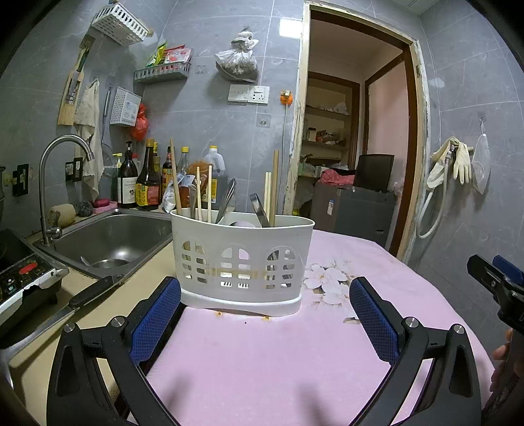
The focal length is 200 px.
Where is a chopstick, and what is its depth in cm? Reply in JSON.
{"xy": [179, 204], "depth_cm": 26.3}
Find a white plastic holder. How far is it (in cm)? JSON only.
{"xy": [248, 269], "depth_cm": 23.6}
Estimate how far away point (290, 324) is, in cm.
24.0
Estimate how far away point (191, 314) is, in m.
0.24
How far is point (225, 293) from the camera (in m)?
0.24
